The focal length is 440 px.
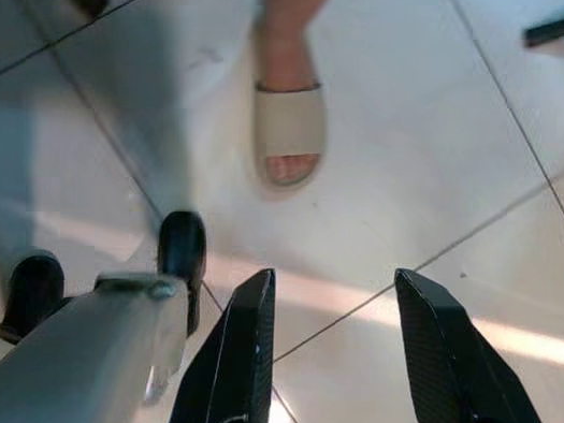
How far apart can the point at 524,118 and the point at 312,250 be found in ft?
1.392

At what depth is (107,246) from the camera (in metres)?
0.634

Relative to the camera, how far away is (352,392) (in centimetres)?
68.7

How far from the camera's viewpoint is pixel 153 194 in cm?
63.5

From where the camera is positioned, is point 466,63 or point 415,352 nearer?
point 415,352

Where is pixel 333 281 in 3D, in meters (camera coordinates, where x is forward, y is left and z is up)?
(0.669, -0.080, -0.109)

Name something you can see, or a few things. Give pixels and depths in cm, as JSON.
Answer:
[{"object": "beige sandal", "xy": [289, 132], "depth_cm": 60.0}]

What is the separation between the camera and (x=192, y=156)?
63.6 centimetres

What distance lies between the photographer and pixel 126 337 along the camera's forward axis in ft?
0.798

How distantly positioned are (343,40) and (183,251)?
0.387 m

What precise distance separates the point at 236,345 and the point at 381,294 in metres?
0.635

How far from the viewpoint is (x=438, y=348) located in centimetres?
7.9

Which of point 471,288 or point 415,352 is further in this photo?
point 471,288

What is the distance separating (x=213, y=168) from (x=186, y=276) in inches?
6.36

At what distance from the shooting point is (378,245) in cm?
67.6

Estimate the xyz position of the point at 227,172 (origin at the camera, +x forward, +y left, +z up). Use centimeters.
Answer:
(64.2, 7.9, 5.7)

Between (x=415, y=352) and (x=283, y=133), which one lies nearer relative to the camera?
(x=415, y=352)

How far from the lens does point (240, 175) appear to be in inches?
25.32
